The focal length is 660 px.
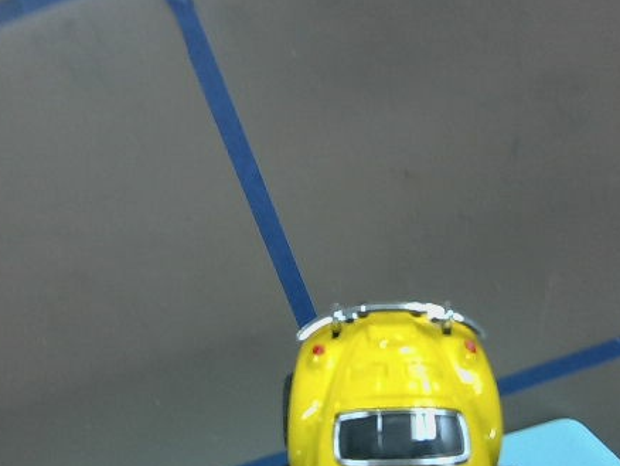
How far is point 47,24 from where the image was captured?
0.289m

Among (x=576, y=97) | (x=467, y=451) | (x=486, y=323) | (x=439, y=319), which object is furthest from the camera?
(x=486, y=323)

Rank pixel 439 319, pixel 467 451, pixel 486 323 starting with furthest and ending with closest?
pixel 486 323
pixel 439 319
pixel 467 451

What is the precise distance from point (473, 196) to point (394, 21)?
0.082 m

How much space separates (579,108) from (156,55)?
0.183 m

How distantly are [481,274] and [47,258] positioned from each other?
200 millimetres

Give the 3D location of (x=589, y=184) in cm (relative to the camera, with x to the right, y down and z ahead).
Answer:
(12.4, -2.1, 28.8)

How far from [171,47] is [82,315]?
129mm

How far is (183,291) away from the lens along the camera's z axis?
12.14 inches

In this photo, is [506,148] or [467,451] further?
[506,148]

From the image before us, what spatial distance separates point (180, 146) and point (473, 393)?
7.54 inches

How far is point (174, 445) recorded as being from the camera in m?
0.324

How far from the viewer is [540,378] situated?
0.307 meters

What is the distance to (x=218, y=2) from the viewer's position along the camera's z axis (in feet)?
0.929

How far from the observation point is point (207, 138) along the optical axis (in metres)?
0.294

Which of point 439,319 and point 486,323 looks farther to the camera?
point 486,323

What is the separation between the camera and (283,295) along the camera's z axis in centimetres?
30.6

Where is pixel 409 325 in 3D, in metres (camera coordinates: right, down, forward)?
(0.023, 0.021, 0.151)

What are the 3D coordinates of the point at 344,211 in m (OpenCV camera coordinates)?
(0.016, -0.010, 0.297)

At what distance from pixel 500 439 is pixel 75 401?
23.9 centimetres

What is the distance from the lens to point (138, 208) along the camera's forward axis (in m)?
0.302

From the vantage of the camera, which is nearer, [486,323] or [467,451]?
[467,451]

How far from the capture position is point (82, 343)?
31.6 centimetres
